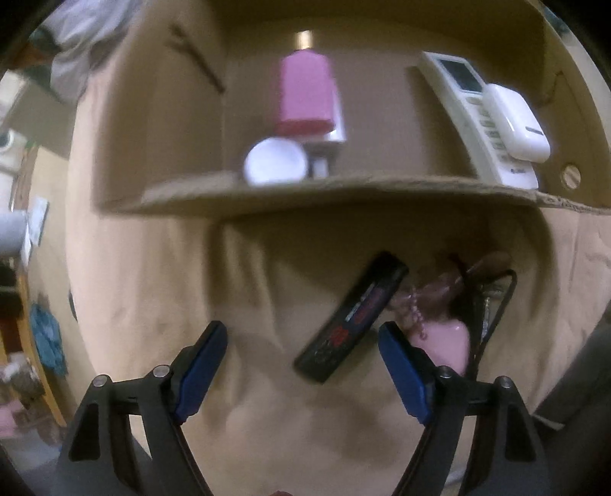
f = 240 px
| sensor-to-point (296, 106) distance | 0.080 m |
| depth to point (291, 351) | 0.123 m |
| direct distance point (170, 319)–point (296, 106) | 0.134 m |
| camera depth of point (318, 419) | 0.118 m |
